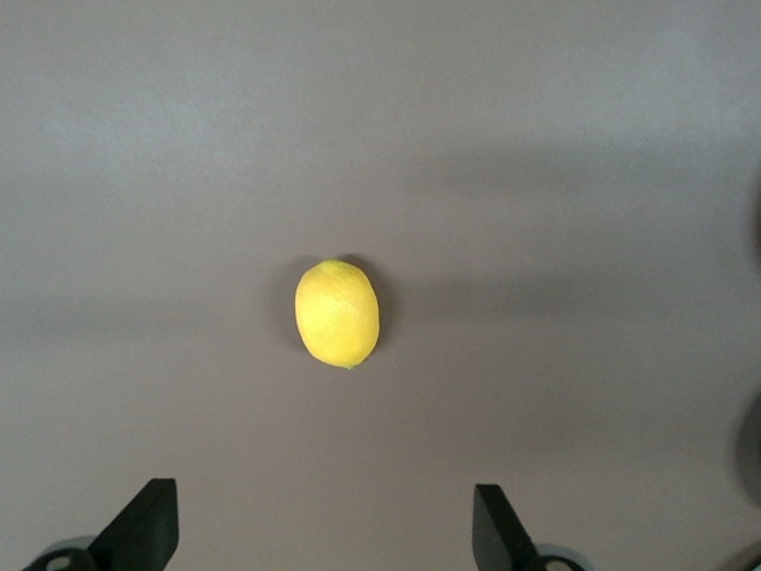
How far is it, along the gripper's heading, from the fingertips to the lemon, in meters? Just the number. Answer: 0.200
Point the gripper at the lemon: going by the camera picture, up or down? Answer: up
